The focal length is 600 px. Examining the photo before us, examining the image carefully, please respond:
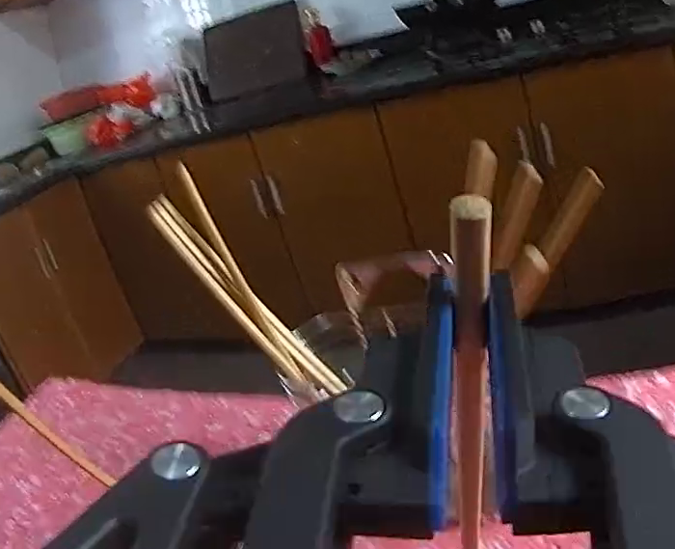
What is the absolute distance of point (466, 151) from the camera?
1.452m

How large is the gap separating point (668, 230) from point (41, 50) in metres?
2.689

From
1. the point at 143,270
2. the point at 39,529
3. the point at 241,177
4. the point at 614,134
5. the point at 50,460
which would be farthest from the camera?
the point at 143,270

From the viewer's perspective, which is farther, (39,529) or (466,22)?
(466,22)

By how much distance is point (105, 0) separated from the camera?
90.49 inches

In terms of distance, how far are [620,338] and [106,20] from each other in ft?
7.790

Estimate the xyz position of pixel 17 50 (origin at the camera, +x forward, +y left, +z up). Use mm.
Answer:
(2298, 1518, 897)

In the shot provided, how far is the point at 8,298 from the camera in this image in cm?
168.1

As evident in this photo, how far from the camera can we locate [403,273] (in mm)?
392

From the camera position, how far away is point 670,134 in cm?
124.8

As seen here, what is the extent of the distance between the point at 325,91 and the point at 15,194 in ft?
3.544

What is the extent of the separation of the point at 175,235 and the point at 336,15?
1.811 m

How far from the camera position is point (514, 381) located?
88 millimetres

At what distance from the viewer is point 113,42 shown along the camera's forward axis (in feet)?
7.792

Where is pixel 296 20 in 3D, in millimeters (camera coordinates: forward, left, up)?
(1968, 170, 882)

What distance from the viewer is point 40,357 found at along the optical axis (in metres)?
1.776

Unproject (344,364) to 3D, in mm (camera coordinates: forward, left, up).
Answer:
(410, -4, -62)

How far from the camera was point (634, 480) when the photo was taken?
0.064 metres

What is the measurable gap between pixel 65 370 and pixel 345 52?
4.851ft

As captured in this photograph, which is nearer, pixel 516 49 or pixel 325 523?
pixel 325 523

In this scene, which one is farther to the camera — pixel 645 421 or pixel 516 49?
pixel 516 49

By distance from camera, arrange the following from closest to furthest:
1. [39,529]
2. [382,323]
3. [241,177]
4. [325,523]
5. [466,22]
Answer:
[325,523] < [382,323] < [39,529] < [466,22] < [241,177]

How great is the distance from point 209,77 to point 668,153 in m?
1.656
